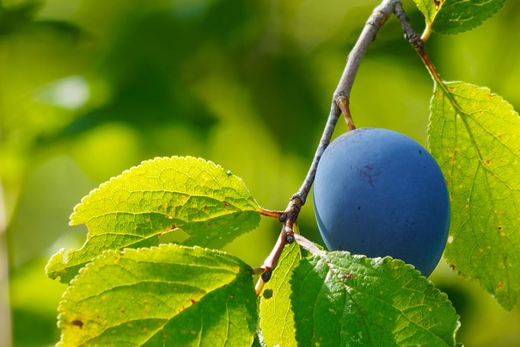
- Let's figure out how wide the blue plum at pixel column 382, row 197 is. (in cm)
- 2.1 centimetres
- What's the range from the camera to the thin stem at pixel column 338, row 105 in cm?
- 23.6 centimetres
